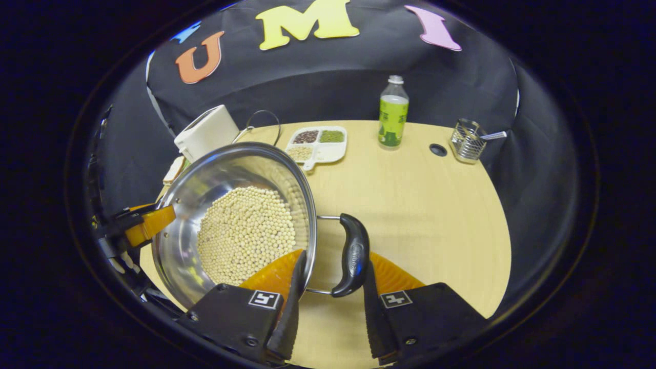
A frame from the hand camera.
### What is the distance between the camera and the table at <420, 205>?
Approximately 0.290 meters

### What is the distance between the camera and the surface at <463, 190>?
Approximately 0.291 meters

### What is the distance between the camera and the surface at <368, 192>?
Approximately 0.327 meters

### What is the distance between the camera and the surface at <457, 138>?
Approximately 0.340 meters

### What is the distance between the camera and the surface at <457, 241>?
Approximately 0.226 meters

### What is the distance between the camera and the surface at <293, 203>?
Approximately 0.187 meters

